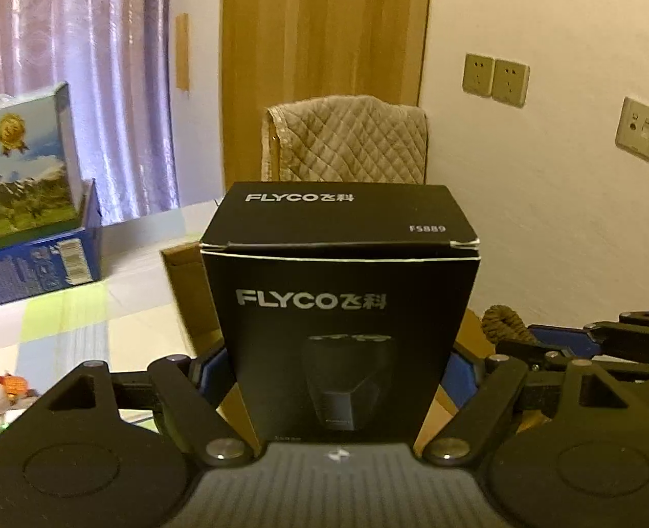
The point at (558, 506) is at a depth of 0.04 metres.
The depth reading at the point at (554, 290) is 0.70 metres.
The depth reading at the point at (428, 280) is 0.09 metres.
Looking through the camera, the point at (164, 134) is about 1.36 metres away.
